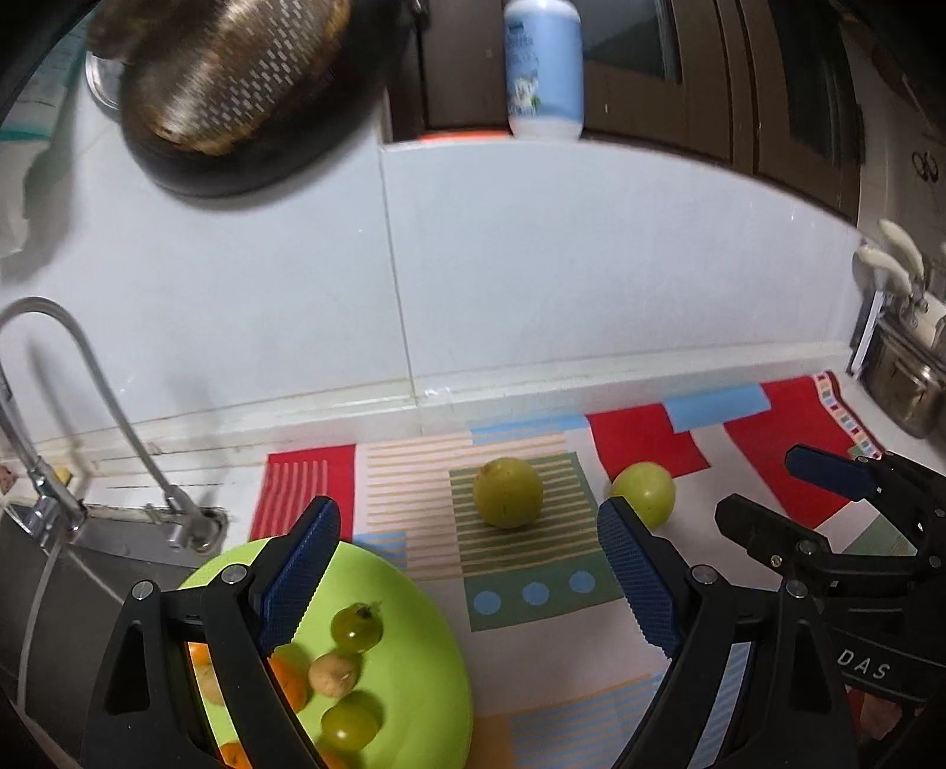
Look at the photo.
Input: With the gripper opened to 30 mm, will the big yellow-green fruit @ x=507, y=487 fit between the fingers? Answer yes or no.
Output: No
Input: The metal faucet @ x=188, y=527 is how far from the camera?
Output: 0.227 m
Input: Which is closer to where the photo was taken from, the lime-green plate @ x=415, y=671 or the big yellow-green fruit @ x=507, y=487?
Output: The lime-green plate
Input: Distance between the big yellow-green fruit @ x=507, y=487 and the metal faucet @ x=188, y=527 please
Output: 0.267 m
